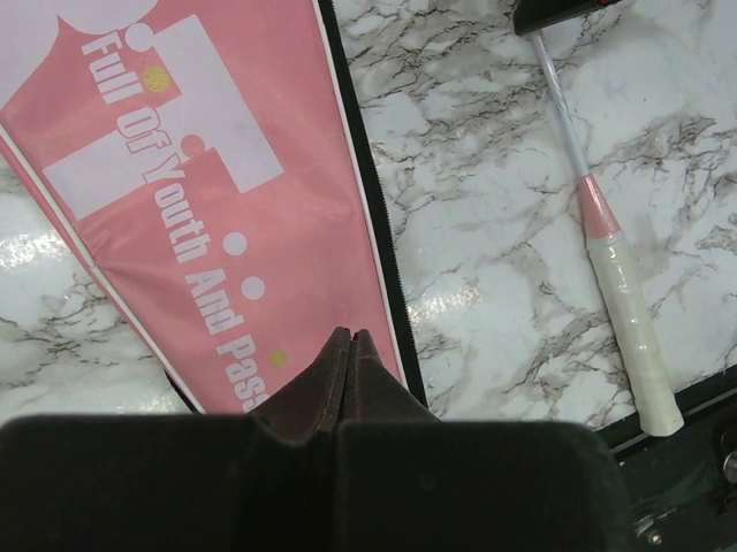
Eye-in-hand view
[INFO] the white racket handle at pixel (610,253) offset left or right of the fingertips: Right by 173 mm.
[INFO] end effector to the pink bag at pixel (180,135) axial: 117 mm.
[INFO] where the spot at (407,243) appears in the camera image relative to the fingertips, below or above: Above.
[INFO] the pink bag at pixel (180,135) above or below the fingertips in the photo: Above.
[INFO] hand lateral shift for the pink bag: Left by 89 mm.
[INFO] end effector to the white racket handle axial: 133 mm.
